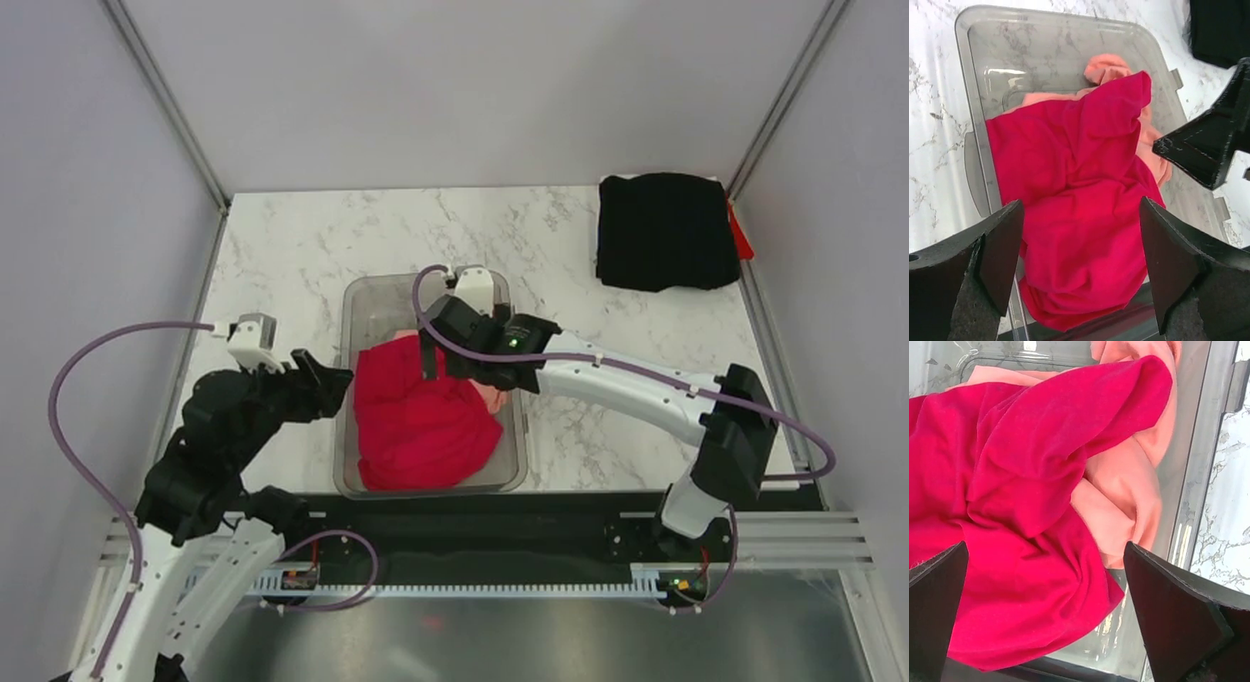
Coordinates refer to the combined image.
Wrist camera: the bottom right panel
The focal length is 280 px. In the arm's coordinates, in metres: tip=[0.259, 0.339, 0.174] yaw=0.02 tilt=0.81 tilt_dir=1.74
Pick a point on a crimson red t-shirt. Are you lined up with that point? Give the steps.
Crimson red t-shirt: at (1000, 526)
Going straight down, the gripper lands at: (1062, 529)
Error right in the image ≈ -0.058 m
Error up in the image ≈ 0.002 m
Image right, in the arm's axes = (cos(yaw), sin(yaw)) = (cos(0.02), sin(0.02)) = (1.000, 0.020)
Image up, in the arm's axes = (-sin(yaw), cos(yaw)) = (-0.020, 1.000)
Move = error right · image right + error up · image up = -0.058 · (1.000, 0.020) + 0.002 · (-0.020, 1.000) = (-0.058, 0.001) m
Target = tip + move = (0.259, 0.339) + (-0.058, 0.001) = (0.201, 0.340) m
Length of the move = √((-0.058)² + 0.001²) = 0.058 m
Lined up (within 0.02 m)? 0.058 ≥ 0.02, so no
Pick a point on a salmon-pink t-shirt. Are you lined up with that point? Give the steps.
Salmon-pink t-shirt: at (1128, 497)
Going straight down, the gripper lands at: (1062, 529)
Error right in the image ≈ 0.055 m
Error up in the image ≈ 0.027 m
Image right, in the arm's axes = (cos(yaw), sin(yaw)) = (cos(0.02), sin(0.02)) = (1.000, 0.020)
Image up, in the arm's axes = (-sin(yaw), cos(yaw)) = (-0.020, 1.000)
Move = error right · image right + error up · image up = 0.055 · (1.000, 0.020) + 0.027 · (-0.020, 1.000) = (0.054, 0.028) m
Target = tip + move = (0.259, 0.339) + (0.054, 0.028) = (0.313, 0.367) m
Length of the move = √(0.054² + 0.028²) = 0.061 m
Lined up (within 0.02 m)? 0.061 ≥ 0.02, so no
